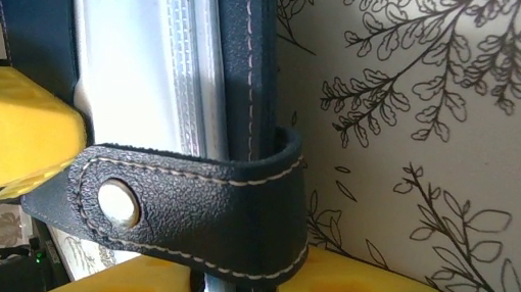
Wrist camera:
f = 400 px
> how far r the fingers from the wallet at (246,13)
0.06 m
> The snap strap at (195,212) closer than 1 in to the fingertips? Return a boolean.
false
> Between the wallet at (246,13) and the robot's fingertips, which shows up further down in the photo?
the robot's fingertips
